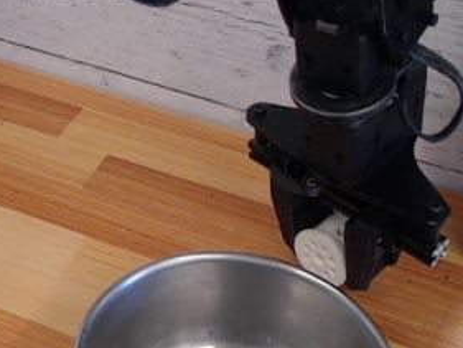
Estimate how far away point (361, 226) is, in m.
0.41
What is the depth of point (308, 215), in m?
0.46
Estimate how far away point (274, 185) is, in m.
0.45
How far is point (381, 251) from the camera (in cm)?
41.8
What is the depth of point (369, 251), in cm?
41.8
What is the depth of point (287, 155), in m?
0.44
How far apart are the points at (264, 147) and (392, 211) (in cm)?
7.1
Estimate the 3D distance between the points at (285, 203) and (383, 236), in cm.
5.2
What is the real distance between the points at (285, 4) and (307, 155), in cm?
7.4
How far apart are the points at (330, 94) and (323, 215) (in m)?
0.10
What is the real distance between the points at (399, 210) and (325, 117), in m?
0.05
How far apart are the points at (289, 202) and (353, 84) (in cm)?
8.8
